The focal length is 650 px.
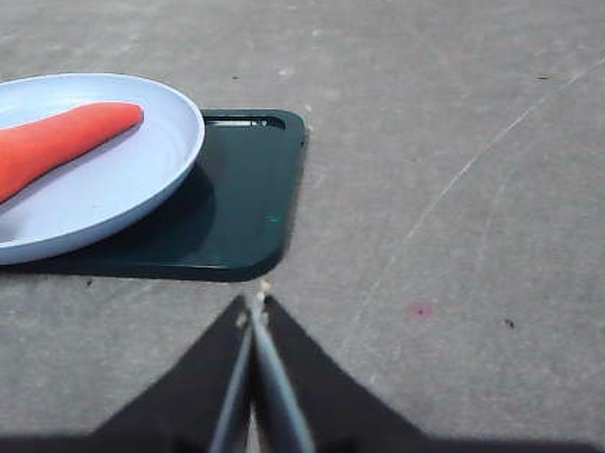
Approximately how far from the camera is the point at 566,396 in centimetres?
26.9

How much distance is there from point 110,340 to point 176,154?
135 millimetres

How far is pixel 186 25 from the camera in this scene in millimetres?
611

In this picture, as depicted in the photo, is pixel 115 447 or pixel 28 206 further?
pixel 28 206

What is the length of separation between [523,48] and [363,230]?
0.278 meters

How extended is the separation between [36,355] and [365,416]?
239 mm

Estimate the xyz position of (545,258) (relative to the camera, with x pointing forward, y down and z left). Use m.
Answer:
(0.333, 0.015, -0.119)

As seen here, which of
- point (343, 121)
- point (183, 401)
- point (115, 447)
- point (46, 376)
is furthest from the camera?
point (343, 121)

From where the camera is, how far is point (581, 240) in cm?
34.2

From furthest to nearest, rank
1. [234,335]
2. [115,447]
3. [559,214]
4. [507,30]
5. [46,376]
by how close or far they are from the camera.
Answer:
[507,30], [559,214], [46,376], [234,335], [115,447]

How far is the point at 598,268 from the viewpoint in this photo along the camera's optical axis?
1.070 ft

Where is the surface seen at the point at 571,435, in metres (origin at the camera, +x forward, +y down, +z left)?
(0.255, 0.077, -0.099)

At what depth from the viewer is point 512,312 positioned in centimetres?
30.4

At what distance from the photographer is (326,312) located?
30.6cm

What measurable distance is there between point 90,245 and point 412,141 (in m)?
0.214

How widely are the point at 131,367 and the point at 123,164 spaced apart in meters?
0.156

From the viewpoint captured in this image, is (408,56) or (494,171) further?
(408,56)

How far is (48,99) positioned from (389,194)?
245mm

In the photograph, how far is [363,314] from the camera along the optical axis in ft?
1.000

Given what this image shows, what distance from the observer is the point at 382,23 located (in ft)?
1.954

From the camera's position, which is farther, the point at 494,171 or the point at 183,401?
the point at 494,171

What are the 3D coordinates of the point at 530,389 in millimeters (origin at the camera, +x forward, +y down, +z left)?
(271, 64, -90)

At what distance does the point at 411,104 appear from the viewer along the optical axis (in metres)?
0.468
